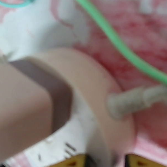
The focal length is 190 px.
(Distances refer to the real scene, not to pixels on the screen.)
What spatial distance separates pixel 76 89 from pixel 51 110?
0.015 meters

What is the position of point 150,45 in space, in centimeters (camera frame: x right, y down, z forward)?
(3.2, -1.8, 8.3)

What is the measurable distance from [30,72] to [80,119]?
0.031 metres

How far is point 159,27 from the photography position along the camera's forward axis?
3.04 inches

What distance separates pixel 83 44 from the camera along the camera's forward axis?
0.110 meters

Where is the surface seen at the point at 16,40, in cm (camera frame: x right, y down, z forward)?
(-6.4, -3.9, 16.2)

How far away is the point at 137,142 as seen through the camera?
0.348ft

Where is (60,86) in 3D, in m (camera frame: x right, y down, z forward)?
(-0.010, 0.001, 0.080)

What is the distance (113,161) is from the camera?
84 millimetres

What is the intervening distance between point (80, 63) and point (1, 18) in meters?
0.135

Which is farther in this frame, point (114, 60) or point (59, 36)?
point (59, 36)

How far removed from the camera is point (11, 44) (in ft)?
0.563

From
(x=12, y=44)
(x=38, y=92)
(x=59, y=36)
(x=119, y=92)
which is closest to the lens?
(x=38, y=92)

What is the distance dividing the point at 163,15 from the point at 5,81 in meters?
0.075

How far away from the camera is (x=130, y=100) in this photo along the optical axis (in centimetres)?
8.2

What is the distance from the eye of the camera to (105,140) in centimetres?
8.0

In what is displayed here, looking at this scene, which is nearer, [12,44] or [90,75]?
[90,75]

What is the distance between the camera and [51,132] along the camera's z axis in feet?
0.261

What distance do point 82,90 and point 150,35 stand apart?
4.1 centimetres

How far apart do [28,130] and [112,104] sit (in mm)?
40

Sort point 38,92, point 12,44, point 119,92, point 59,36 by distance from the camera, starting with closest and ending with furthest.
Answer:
point 38,92
point 119,92
point 59,36
point 12,44

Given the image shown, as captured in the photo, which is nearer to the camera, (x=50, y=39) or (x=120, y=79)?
(x=120, y=79)

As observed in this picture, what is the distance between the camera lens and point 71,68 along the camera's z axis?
0.088 m
